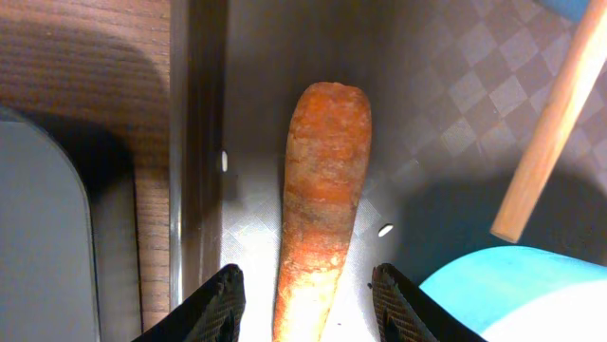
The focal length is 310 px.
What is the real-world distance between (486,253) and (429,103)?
0.069 metres

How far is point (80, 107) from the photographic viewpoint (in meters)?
0.107

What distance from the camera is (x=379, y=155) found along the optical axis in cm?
12.1

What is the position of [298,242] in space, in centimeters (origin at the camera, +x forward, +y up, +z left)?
(10.1, -2.3, 0.3)

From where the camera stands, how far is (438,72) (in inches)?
4.58

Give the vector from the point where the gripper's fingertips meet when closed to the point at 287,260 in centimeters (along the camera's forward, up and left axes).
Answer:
(1.1, 0.3, 0.5)

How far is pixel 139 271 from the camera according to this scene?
0.123 metres

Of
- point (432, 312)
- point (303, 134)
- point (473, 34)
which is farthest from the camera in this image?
point (473, 34)

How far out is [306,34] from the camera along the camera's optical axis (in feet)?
0.356

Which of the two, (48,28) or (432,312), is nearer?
(432,312)

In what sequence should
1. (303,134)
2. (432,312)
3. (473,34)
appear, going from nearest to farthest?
(432,312)
(303,134)
(473,34)

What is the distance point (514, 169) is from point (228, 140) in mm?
118

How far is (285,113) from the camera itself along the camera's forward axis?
0.114 meters

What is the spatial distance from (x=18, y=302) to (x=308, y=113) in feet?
0.442

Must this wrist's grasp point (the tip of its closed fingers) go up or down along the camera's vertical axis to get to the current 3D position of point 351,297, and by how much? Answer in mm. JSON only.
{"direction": "down", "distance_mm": 21}

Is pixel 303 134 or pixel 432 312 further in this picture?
pixel 303 134

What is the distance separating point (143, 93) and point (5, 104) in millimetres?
46

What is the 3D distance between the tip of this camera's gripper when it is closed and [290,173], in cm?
3.4

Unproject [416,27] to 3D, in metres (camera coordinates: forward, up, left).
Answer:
(0.112, 0.053, -0.040)

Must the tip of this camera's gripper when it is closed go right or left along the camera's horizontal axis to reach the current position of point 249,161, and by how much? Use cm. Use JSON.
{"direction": "left", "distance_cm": 2.0}

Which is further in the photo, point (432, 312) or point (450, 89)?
point (450, 89)

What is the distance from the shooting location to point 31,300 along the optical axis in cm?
11.9

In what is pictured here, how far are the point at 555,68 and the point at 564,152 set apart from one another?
0.116ft

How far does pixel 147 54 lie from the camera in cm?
10.6

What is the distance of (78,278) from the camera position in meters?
0.119

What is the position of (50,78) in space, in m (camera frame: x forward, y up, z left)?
(0.105, 0.032, 0.088)

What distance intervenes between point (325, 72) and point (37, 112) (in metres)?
0.103
